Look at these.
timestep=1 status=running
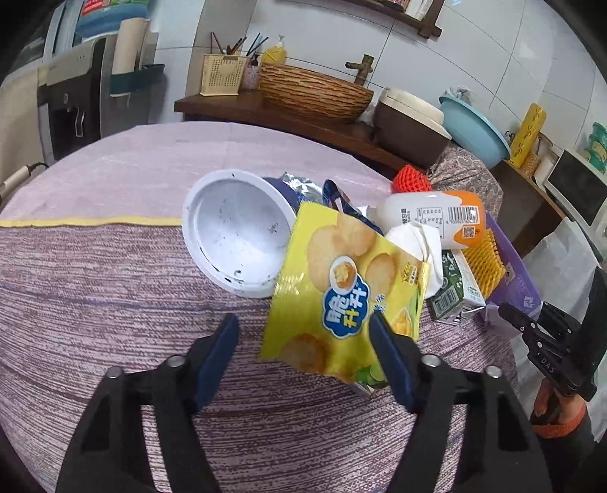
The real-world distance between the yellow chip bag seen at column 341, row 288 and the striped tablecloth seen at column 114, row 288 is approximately 167 millimeters.
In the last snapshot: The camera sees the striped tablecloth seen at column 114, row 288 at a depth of 133 millimeters.
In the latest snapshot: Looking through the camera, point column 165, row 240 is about 179 millimeters away.
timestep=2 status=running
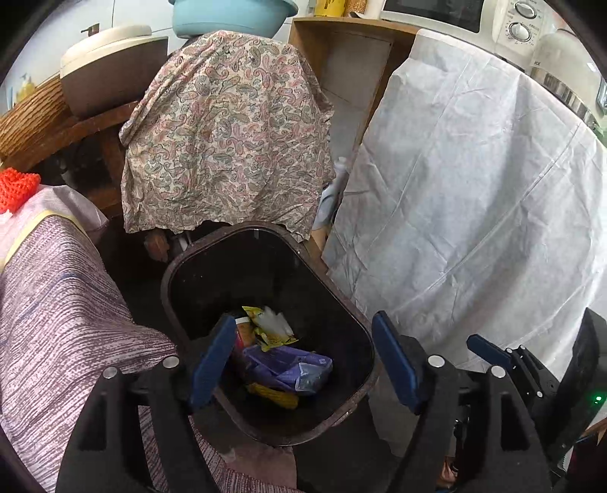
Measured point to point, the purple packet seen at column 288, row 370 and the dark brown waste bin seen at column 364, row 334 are 175 millimeters apart.
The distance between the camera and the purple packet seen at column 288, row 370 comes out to 380 millimeters.
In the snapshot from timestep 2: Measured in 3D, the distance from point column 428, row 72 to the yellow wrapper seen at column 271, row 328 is 596 millimeters.
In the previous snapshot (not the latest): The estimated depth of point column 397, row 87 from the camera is 770 millimeters.
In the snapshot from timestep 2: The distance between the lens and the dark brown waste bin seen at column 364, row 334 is 288 millimeters.
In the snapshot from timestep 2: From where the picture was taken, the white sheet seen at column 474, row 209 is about 280 millimeters away.
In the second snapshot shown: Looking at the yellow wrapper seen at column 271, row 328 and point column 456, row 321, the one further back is the yellow wrapper seen at column 271, row 328.
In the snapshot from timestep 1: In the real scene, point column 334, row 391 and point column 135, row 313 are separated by 151 millimeters, point to point.
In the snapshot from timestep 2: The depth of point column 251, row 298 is 492 millimeters.
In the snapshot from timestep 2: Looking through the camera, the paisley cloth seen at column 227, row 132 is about 459 millimeters away.
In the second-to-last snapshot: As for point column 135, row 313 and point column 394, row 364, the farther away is point column 135, row 313.
